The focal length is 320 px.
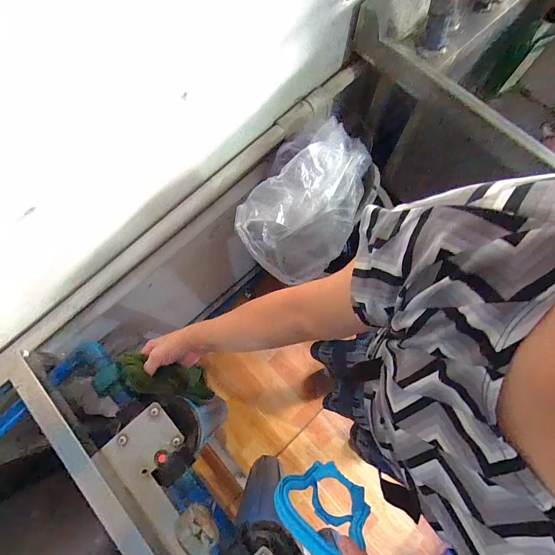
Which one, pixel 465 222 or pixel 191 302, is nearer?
pixel 465 222

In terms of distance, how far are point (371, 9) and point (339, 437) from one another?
53.13 inches

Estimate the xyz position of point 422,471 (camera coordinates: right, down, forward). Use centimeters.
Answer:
(13.2, 17.6, 29.1)

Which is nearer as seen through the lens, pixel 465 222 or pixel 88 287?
pixel 465 222

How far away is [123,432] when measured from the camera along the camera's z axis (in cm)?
47.4

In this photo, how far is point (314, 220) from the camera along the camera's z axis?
1.954ft

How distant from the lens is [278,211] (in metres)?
0.567

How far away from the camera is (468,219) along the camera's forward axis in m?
0.205

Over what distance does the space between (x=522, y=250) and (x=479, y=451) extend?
0.497 ft

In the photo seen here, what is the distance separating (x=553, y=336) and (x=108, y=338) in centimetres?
90.0

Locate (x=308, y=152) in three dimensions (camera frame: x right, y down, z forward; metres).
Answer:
(0.056, -0.228, 0.581)

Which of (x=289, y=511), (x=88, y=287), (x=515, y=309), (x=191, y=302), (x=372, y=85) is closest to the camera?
(x=515, y=309)

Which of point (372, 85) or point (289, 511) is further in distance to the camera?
point (372, 85)

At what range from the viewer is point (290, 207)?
0.572 meters

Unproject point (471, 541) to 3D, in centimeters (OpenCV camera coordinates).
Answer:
(15.7, 21.4, 25.9)

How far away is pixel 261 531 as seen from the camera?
0.475 m

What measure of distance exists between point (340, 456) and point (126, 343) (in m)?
0.915

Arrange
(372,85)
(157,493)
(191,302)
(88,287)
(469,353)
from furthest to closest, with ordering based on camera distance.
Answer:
1. (191,302)
2. (372,85)
3. (88,287)
4. (157,493)
5. (469,353)

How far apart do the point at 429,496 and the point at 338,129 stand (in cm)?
59.8

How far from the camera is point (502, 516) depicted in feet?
0.749

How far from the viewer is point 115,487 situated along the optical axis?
446 mm

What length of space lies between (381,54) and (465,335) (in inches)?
25.61

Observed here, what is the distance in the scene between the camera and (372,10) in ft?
1.983
